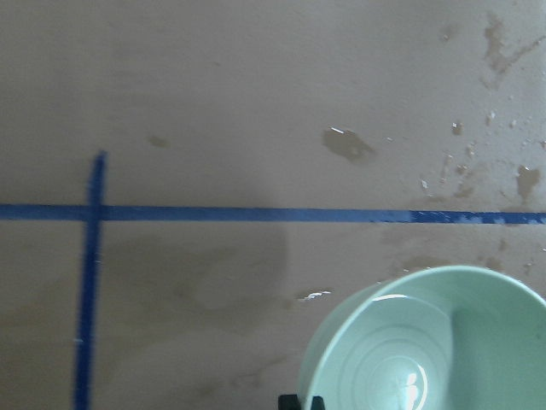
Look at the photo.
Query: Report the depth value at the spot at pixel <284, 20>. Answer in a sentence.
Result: The depth of the spot at pixel <284, 20> is 30.0cm.
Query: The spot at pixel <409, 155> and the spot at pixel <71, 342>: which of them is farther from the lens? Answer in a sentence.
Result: Comparing the spot at pixel <71, 342> and the spot at pixel <409, 155>, the more distant object is the spot at pixel <409, 155>.
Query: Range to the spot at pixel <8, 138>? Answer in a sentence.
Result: The z-distance from the camera to the spot at pixel <8, 138> is 24.6cm.
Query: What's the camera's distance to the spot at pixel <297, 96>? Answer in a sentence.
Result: The range from the camera to the spot at pixel <297, 96> is 29.9cm.
